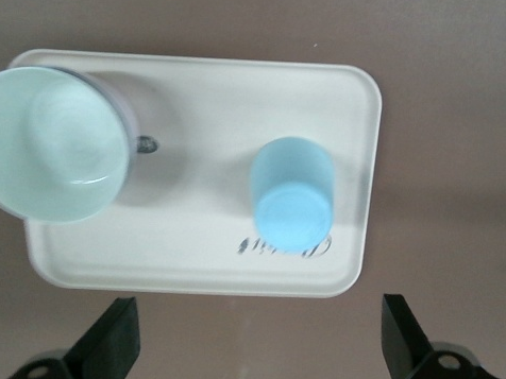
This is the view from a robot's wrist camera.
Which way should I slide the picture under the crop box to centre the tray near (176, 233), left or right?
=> right
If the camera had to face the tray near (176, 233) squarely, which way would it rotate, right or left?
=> left
